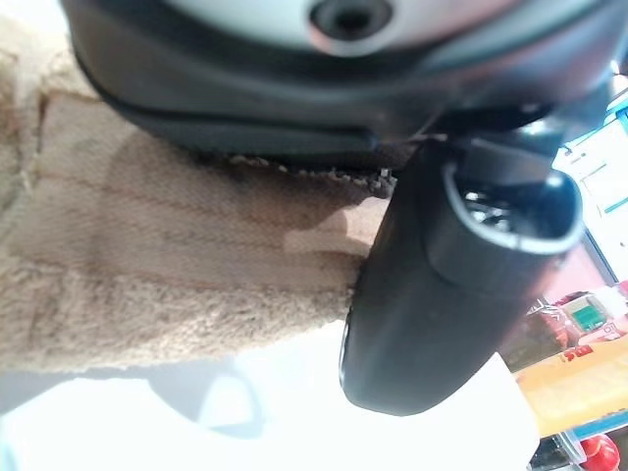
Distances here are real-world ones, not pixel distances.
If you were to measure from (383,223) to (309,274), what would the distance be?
0.03 meters

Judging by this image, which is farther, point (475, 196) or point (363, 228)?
point (363, 228)

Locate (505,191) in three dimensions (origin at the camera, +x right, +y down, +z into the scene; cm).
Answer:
(3.7, -1.2, 6.2)

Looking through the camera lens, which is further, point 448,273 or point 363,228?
point 363,228

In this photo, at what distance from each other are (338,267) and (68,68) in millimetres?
85

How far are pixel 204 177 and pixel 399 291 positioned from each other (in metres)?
0.06

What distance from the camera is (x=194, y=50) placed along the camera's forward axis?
0.05 metres

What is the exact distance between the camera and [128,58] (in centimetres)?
4.9

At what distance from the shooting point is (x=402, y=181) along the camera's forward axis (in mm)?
70

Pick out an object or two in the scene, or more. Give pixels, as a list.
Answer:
- cloth [148,266]

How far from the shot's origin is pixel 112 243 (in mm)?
75

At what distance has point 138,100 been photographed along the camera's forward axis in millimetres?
57

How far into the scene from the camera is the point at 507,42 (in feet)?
0.15

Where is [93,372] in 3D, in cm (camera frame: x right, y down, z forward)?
(-8.1, 4.3, 10.3)

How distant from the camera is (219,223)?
0.08 meters

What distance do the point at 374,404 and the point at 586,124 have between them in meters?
0.09

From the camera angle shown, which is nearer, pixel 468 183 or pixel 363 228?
pixel 468 183

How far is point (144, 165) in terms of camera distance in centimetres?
7.7
